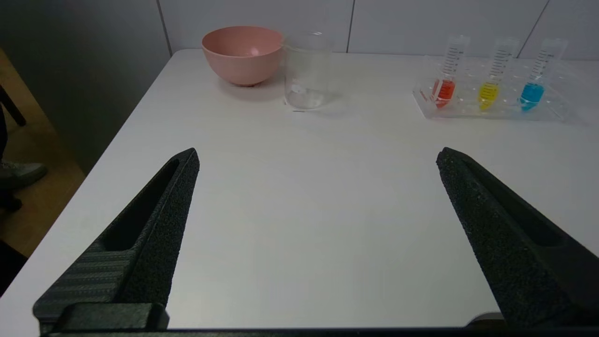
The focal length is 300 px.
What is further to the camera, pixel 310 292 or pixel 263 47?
pixel 263 47

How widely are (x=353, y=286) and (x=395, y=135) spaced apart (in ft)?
0.83

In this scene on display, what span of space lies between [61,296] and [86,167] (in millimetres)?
1161

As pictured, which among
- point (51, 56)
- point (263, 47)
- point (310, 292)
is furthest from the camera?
point (51, 56)

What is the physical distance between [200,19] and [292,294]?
0.60 meters

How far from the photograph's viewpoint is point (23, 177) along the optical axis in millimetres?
1212

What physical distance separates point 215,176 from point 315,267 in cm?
17.7

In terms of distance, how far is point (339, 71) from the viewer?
0.59 metres

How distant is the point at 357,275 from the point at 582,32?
2.517 feet

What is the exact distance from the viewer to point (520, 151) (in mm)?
440

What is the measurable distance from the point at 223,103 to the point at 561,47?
1.771ft

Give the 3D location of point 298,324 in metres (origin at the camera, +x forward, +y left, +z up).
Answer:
(0.267, -0.002, -0.141)

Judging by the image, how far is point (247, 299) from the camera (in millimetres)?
282

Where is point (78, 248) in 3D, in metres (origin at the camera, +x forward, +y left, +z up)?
(0.316, 0.231, -0.087)

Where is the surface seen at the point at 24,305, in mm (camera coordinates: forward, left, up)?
(273, 248, -127)

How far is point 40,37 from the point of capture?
2.228ft

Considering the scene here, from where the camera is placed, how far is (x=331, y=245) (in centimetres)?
32.5

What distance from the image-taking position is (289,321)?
0.882 ft

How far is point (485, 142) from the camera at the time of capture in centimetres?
45.4

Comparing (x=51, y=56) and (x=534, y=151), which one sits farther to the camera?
(x=51, y=56)

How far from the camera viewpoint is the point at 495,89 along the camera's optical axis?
48.5cm

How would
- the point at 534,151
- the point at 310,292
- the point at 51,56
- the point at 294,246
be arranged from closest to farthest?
the point at 310,292, the point at 294,246, the point at 534,151, the point at 51,56

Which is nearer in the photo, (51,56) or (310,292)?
(310,292)
